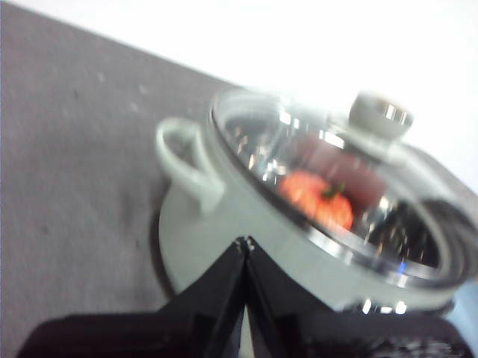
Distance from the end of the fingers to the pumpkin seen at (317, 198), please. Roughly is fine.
roughly 18 cm
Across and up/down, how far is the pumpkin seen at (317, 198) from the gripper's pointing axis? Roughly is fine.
6 cm right, then 5 cm down
